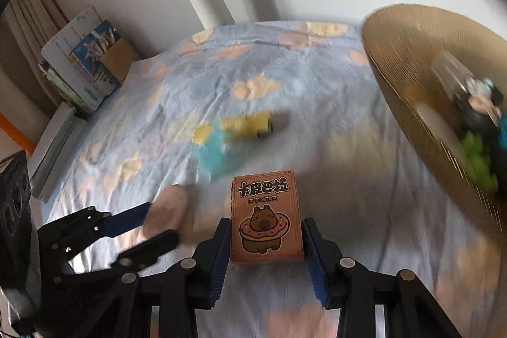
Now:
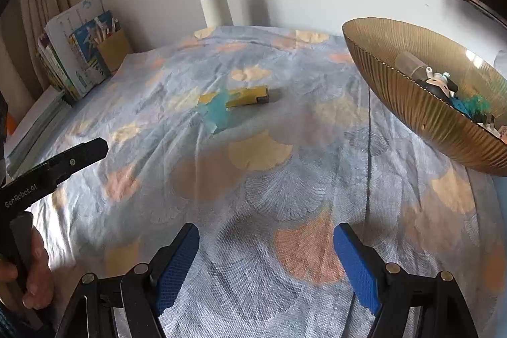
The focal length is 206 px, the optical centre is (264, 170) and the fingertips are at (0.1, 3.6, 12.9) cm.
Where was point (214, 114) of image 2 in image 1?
[209, 158]
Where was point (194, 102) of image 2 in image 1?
[192, 132]
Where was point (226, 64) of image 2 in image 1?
[226, 76]
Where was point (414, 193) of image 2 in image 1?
[431, 274]
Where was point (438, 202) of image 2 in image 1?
[457, 280]
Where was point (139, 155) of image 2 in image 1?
[141, 202]
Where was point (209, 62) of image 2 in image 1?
[207, 76]
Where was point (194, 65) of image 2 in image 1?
[192, 81]
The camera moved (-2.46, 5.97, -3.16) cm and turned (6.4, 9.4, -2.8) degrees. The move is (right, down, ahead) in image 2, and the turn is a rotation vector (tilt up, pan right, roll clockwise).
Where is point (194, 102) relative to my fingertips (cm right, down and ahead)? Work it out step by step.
In image 1: (192, 132)
Lens distortion: too large to triangulate
Depth: about 23.2 cm
Right of the camera: about -8.5 cm
Down from the camera: about -8.3 cm
Offset = (right, down, depth) - fingertips = (-8.5, -8.3, 23.2) - (0.1, 3.6, 12.9) = (-8.6, -11.9, 10.3) cm
Between the fingers? no
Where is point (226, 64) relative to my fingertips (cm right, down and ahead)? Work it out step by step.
In image 1: (226, 76)
Lens distortion: too large to triangulate
Depth: about 26.6 cm
Right of the camera: about -5.5 cm
Down from the camera: about -15.3 cm
Offset = (right, down, depth) - fingertips = (-5.5, -15.3, 26.6) - (0.1, 3.6, 12.9) = (-5.6, -18.9, 13.7) cm
Between the fingers? no
